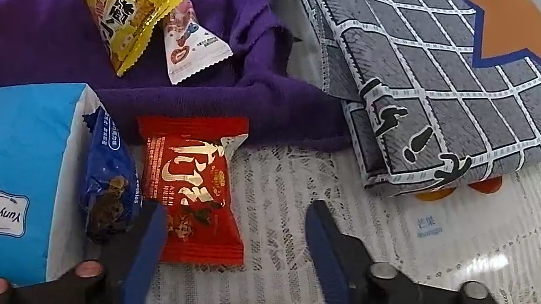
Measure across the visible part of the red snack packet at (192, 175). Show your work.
Real size ≈ 6.8 cm
Edges: (192, 262), (193, 117)
Size in pixels = sqrt((193 - 192)^2 + (262 - 117)^2) = 145 px
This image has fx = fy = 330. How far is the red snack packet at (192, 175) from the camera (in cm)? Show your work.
Depth = focal length * real size / size in pixels = 330 * 6.8 / 145 = 15.5 cm
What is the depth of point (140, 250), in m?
0.082
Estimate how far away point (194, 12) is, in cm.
21.4
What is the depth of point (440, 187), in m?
0.139
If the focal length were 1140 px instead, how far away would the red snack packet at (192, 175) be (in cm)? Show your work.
Depth = focal length * real size / size in pixels = 1140 * 6.8 / 145 = 53.5 cm
